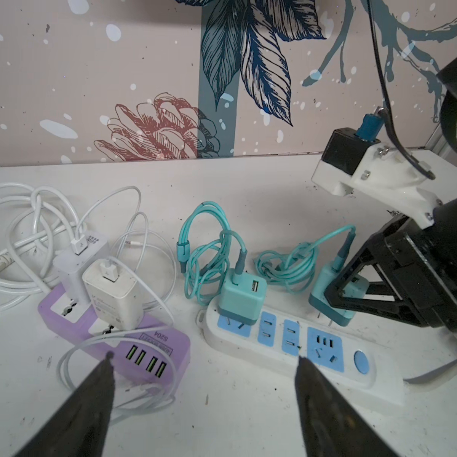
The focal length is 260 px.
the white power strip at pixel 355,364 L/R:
right
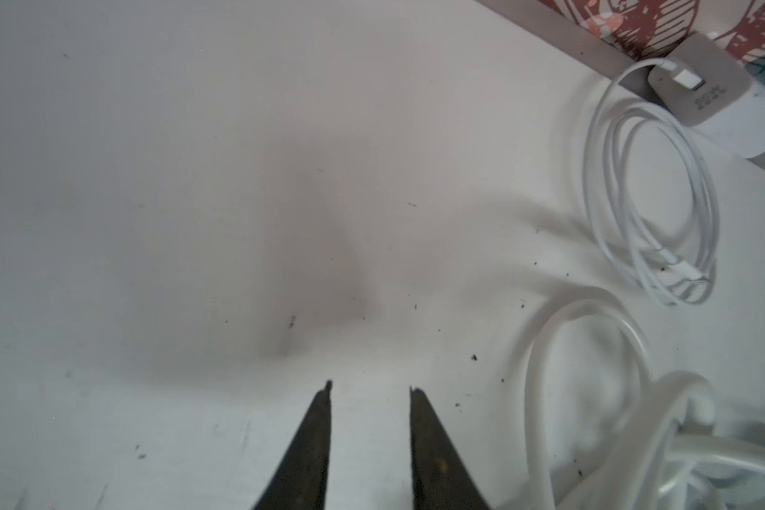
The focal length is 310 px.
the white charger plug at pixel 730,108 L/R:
right
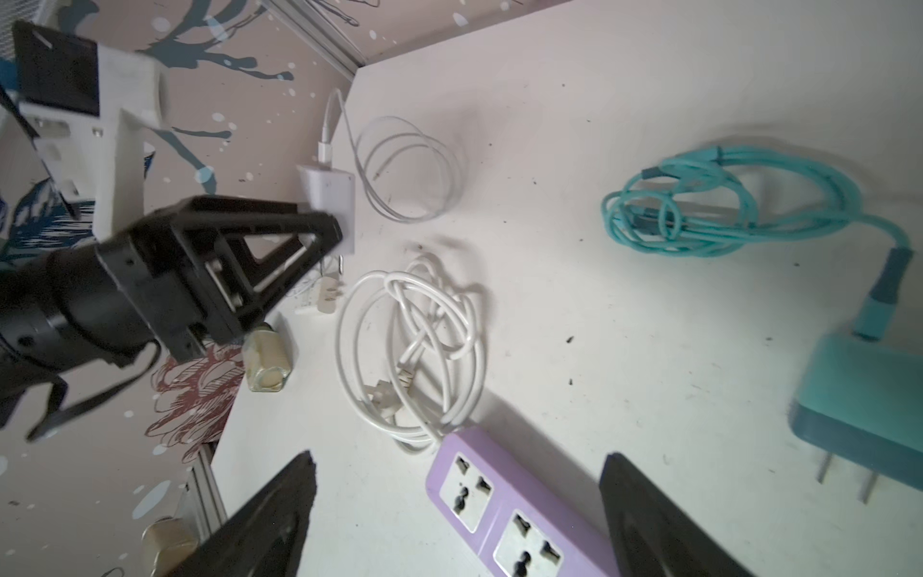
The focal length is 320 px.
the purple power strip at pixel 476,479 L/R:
right
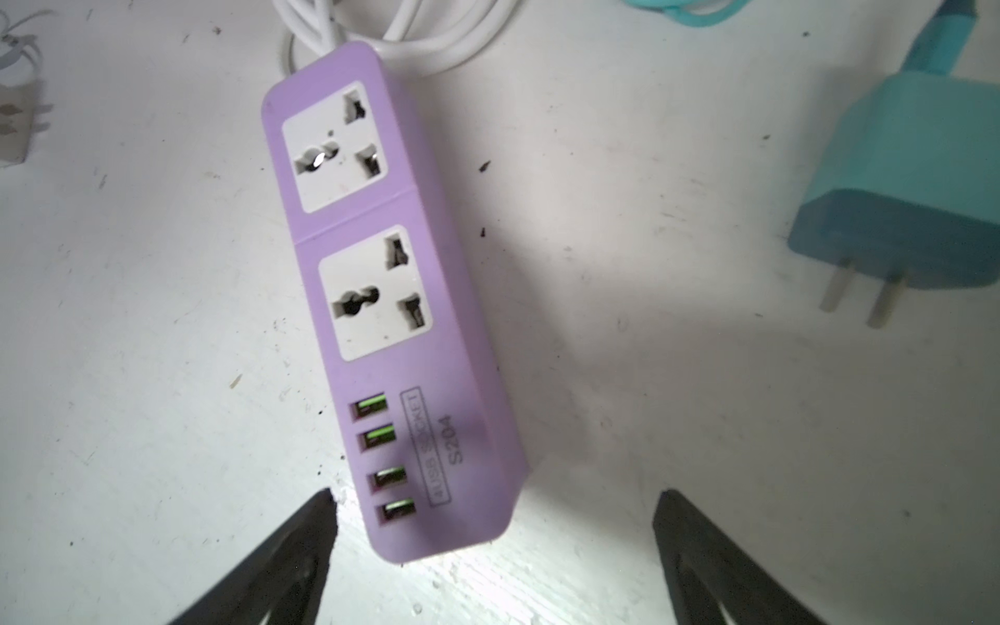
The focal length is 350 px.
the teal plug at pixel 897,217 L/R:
right
